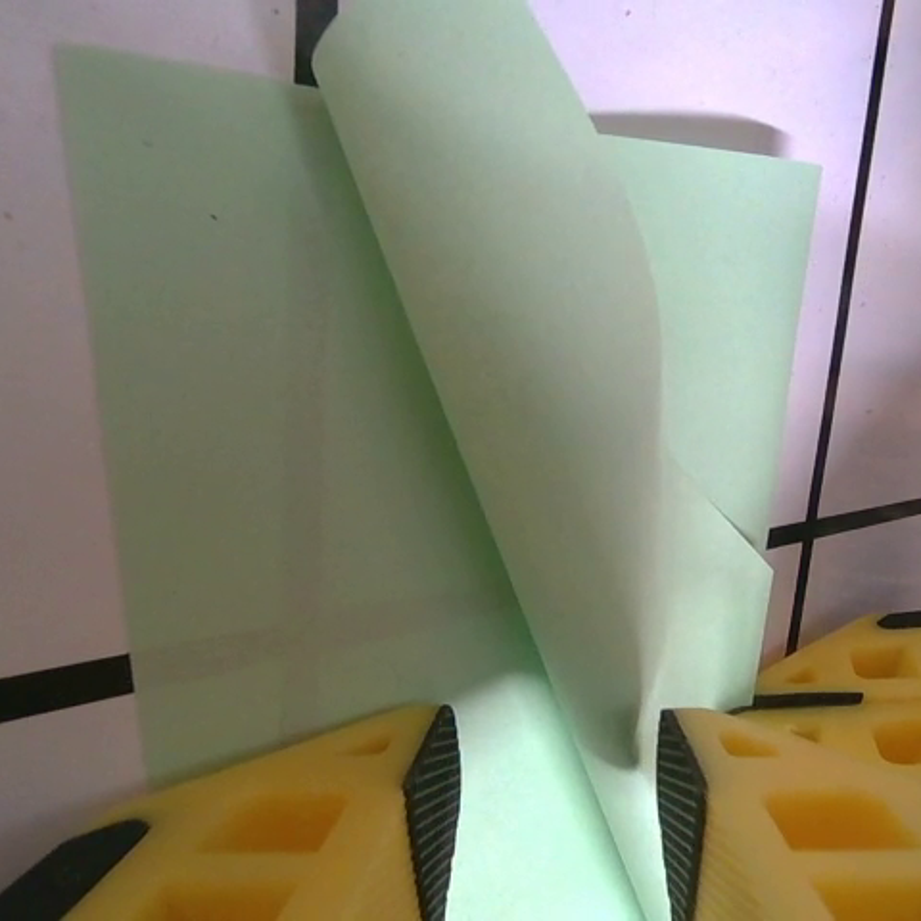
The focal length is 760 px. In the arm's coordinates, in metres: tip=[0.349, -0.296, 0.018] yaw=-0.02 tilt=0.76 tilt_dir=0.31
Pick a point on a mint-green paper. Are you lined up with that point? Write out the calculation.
Mint-green paper: at (315, 584)
Where the gripper would land, going straight down: (508, 710)
Offset right in the picture ~ -0.025 m
Offset up in the picture ~ 0.024 m
Picture right, in the arm's axes = (cos(yaw), sin(yaw)) = (cos(-0.02), sin(-0.02)) = (1.000, -0.020)
Picture up, in the arm's axes = (-sin(yaw), cos(yaw)) = (0.020, 1.000)
Move = offset right * picture right + offset up * picture up = -0.025 * (1.000, -0.020) + 0.024 * (0.020, 1.000) = (-0.025, 0.025) m
Goal = tip + move = (0.349, -0.296) + (-0.025, 0.025) = (0.324, -0.271) m
Distance to move = sqrt((-0.025)**2 + 0.025**2) = 0.035 m
Lined up (within 0.02 m)? 0.035 >= 0.02, so no
